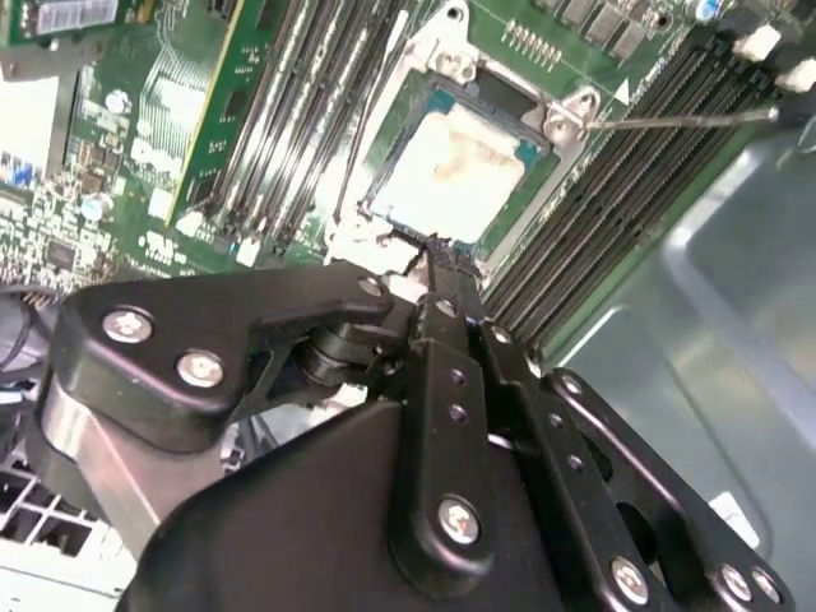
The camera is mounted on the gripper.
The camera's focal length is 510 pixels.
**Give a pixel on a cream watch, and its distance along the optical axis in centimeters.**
not in this picture

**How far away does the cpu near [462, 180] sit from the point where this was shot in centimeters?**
about 18.9 centimeters

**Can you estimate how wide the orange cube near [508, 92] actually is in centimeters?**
not in frame

